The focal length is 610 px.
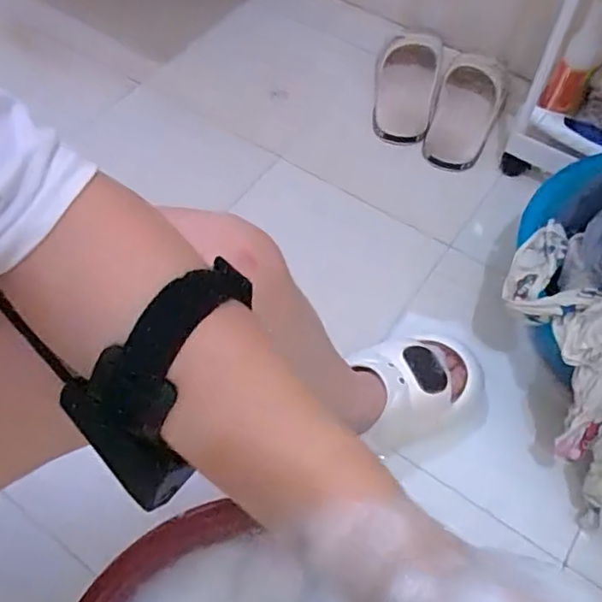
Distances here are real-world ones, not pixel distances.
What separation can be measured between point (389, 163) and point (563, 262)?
13.85 inches

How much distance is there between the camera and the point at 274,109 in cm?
103.7

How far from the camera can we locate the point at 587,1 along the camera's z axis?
81.1cm

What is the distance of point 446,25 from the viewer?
1.209 m

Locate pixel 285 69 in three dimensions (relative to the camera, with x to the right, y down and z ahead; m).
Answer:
(-0.028, -0.408, 1.080)

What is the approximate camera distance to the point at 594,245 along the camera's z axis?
63.5 centimetres

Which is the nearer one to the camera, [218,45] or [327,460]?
[327,460]

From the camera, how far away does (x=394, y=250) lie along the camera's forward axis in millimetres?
922

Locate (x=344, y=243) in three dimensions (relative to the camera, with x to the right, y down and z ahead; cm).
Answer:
(6.8, -9.1, 96.8)

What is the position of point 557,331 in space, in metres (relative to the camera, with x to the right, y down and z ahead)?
(0.260, 0.031, 0.621)

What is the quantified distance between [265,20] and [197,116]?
0.257 meters

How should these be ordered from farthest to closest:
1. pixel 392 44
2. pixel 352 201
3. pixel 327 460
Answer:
1. pixel 392 44
2. pixel 352 201
3. pixel 327 460

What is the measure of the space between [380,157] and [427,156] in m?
0.070

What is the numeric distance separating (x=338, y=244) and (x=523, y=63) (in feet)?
1.876

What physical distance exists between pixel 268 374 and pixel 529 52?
1147mm

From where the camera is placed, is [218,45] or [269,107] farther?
[218,45]

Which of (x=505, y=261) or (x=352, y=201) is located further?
(x=352, y=201)

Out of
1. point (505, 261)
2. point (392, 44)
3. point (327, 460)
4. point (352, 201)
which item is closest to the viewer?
point (327, 460)

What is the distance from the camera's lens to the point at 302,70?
3.543 feet

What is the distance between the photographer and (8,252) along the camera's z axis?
261 mm

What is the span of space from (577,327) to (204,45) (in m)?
0.865

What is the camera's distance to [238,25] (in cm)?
115.4

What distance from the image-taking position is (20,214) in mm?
246
